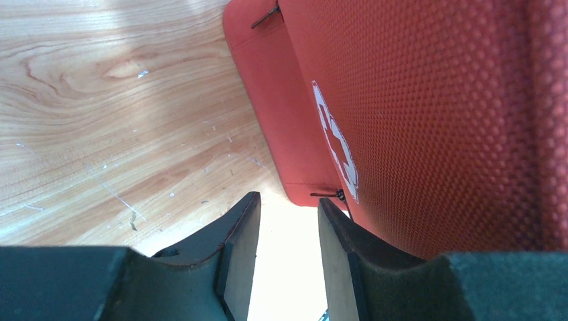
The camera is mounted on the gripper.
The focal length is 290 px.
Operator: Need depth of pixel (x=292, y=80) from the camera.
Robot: 25.4 cm.
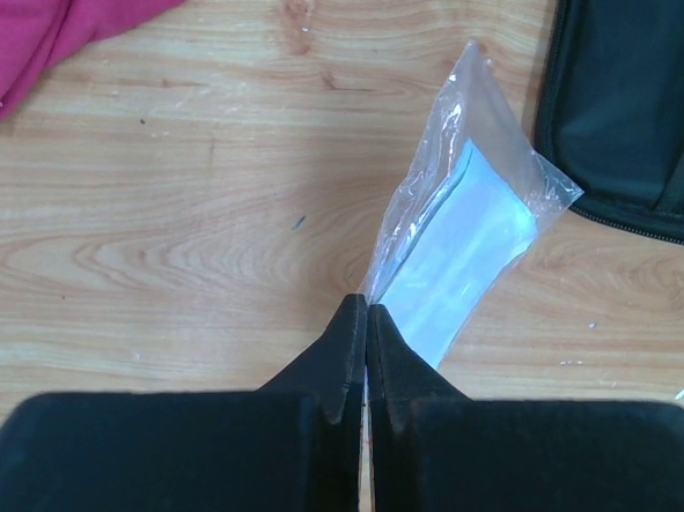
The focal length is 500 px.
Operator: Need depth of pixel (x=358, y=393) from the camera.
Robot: 8.2 cm.
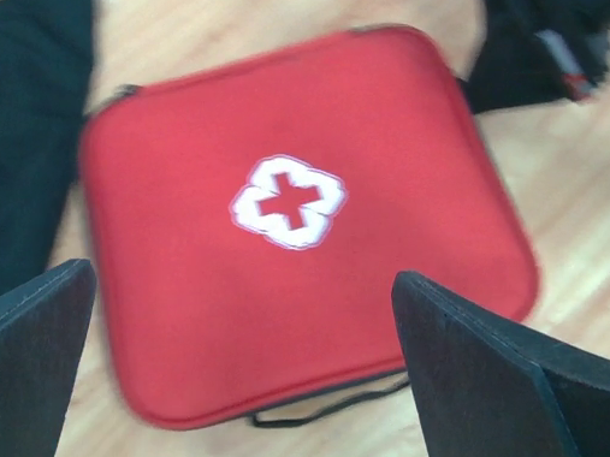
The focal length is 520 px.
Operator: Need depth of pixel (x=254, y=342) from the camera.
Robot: 28.8 cm.
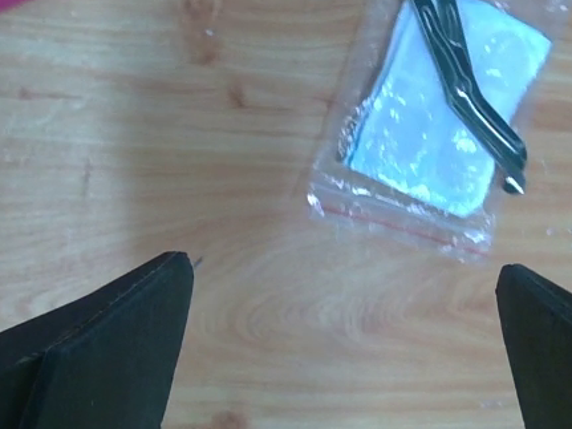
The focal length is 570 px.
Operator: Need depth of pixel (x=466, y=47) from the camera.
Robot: 23.4 cm.
